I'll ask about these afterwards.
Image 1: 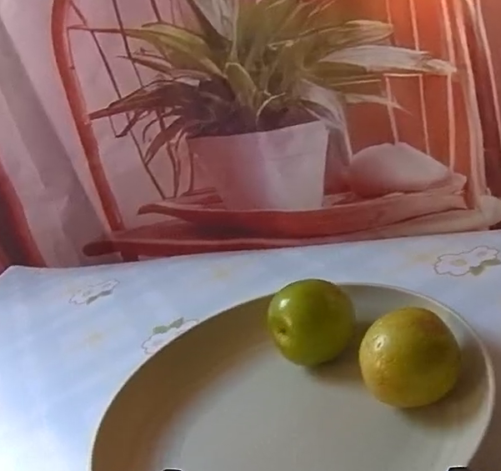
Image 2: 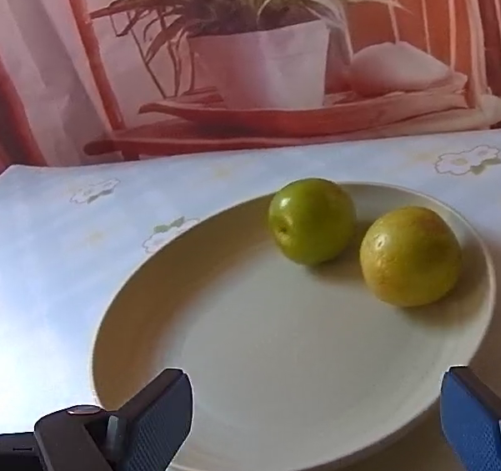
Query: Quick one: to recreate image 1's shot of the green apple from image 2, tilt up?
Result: Yes.
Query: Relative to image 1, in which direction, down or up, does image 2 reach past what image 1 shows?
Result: Down.
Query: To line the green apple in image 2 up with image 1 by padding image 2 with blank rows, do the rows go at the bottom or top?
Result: Top.
